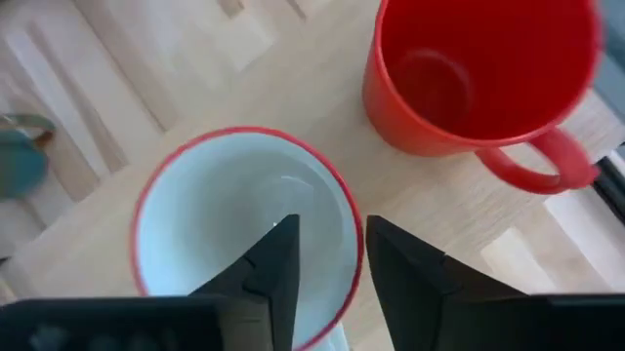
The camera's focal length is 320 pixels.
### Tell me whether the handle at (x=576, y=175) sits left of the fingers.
No.

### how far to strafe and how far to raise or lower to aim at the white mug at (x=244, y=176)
4 cm to the left, then 1 cm up.

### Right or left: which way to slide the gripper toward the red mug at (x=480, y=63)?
Right.

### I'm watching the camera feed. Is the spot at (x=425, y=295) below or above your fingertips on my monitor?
Below.

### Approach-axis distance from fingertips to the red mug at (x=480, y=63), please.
10 cm.

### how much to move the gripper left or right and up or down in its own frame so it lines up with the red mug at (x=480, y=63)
9 cm to the right, then 5 cm up.

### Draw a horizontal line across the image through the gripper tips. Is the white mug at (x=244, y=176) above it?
Yes.

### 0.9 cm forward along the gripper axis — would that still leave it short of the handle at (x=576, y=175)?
Yes.

